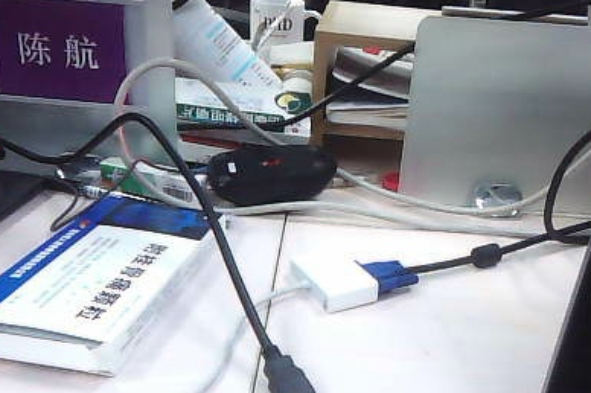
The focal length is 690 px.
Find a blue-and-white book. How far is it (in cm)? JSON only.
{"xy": [84, 279], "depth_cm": 40.0}
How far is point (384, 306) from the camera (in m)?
0.45
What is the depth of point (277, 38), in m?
0.97
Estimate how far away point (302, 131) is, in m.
0.63
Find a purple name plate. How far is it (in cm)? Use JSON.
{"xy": [69, 49], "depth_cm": 55.1}
